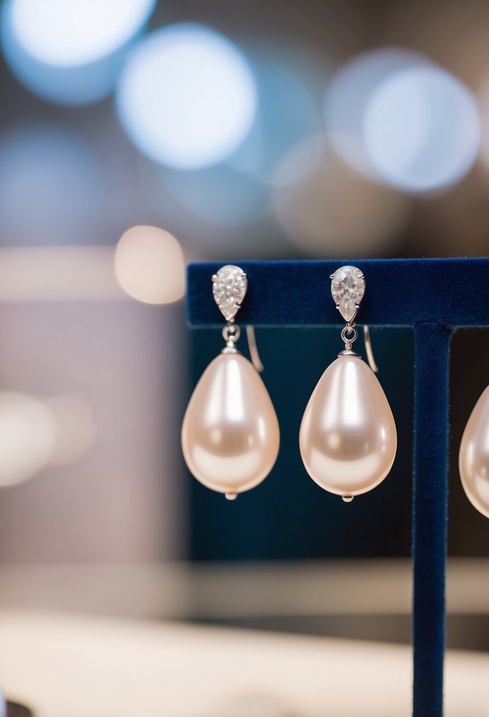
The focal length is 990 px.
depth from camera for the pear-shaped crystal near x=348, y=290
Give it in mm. 123mm
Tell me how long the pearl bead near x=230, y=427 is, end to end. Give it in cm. 2cm
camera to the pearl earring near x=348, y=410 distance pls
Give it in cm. 12cm
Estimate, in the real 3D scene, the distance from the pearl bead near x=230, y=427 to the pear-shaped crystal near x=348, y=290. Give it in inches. 1in
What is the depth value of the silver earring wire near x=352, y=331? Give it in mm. 123mm
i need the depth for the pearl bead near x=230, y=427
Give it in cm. 12cm
